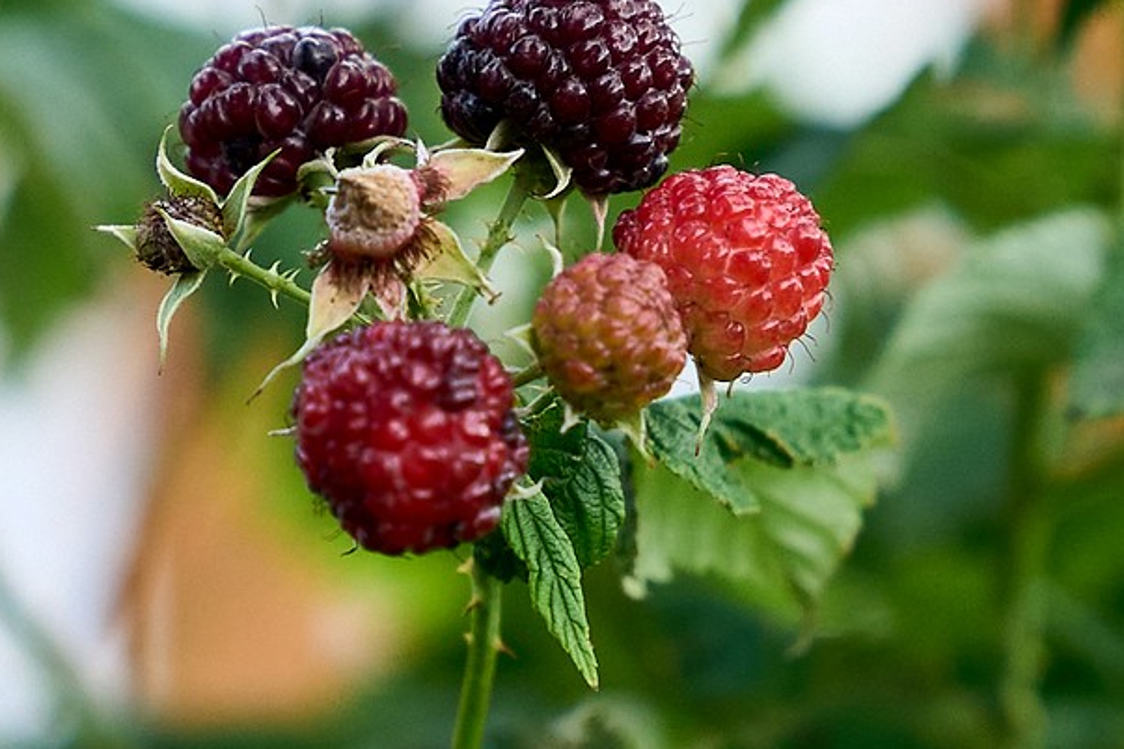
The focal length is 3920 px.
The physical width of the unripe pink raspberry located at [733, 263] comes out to 0.012 metres.
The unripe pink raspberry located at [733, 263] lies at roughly 0.228 metres from the camera.
